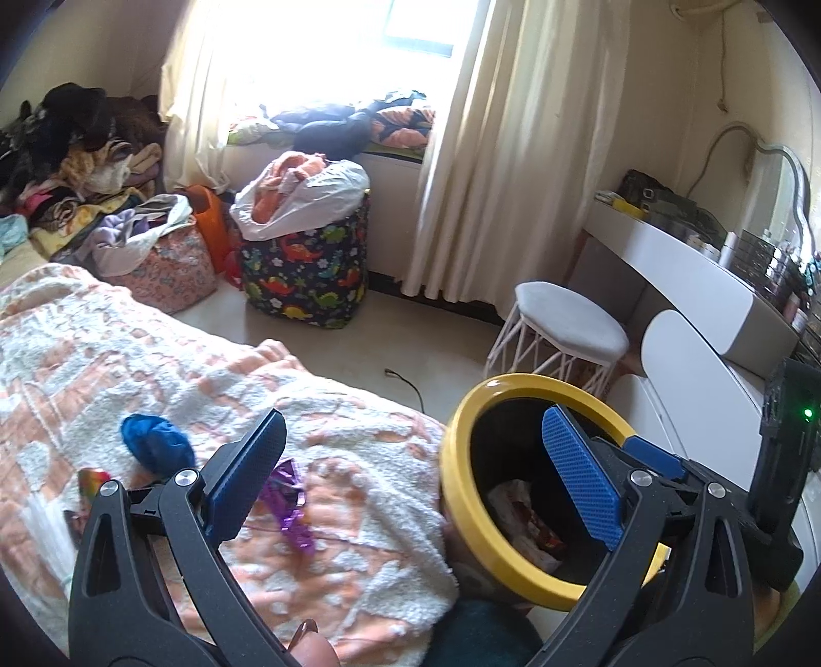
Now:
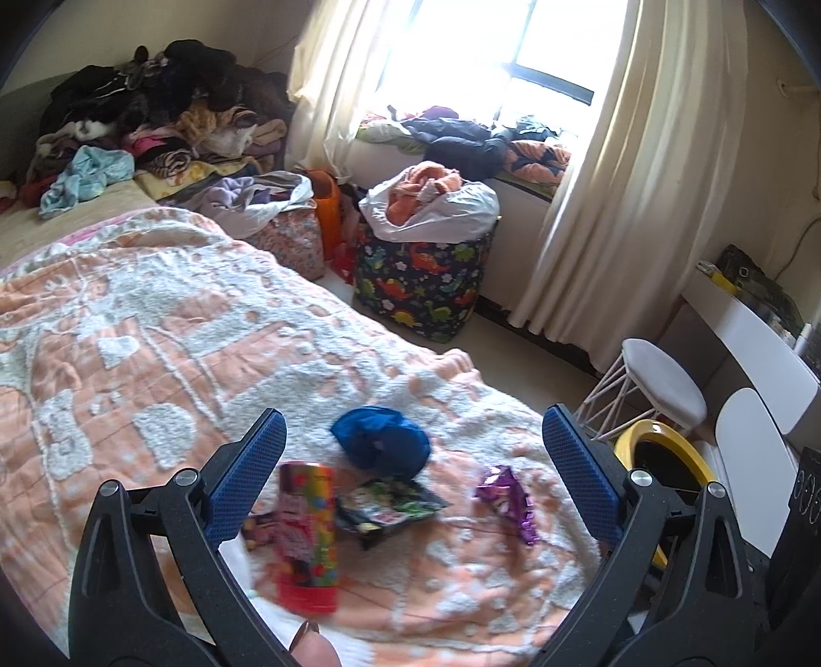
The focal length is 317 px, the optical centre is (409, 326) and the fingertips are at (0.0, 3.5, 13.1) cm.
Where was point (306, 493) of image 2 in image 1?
[87, 493]
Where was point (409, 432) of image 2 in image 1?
[160, 434]
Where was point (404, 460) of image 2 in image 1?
[168, 462]
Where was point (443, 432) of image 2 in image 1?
[230, 429]
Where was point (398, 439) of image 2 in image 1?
[157, 443]
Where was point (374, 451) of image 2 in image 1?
[152, 456]
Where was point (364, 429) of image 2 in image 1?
[138, 436]
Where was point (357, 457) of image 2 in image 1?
[146, 463]
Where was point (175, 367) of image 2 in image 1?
[37, 410]
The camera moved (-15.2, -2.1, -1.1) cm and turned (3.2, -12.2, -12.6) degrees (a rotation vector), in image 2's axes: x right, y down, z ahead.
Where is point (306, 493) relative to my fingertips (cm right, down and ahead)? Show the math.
Match in image 1: (87, 493)
Lens distortion: too large to triangulate
Depth by eye ≈ 15.1 cm
Right of the camera ≈ -5.7 cm
Down from the camera ≈ 9.2 cm
Offset = (right, down, depth) − fingertips = (-5.7, 9.2, 15.1) − (0.0, 3.5, 13.1) = (-5.7, 5.7, 2.0) cm
If I closed now, would that point be between the fingertips? no
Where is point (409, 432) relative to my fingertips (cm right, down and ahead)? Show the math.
Match in image 1: (160, 434)
Lens distortion: too large to triangulate
Depth by eye ≈ 20.4 cm
Right of the camera ≈ 0.0 cm
Down from the camera ≈ 7.1 cm
Offset = (right, down, depth) − fingertips = (0.0, 7.1, 20.4) − (0.0, 3.5, 13.1) = (0.0, 3.6, 7.3) cm
If I closed now, would that point be between the fingertips? no
